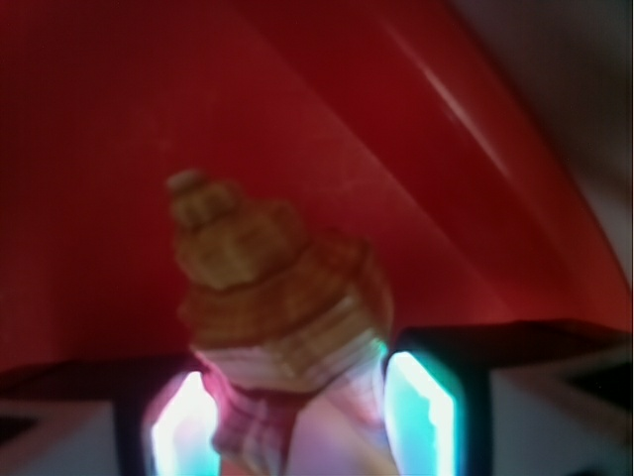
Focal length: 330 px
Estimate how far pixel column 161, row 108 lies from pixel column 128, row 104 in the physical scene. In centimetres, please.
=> 0.7 centimetres
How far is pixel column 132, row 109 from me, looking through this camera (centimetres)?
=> 7.1 centimetres
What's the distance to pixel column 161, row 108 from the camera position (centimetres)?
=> 7.2 centimetres
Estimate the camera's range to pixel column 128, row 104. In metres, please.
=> 0.071 metres
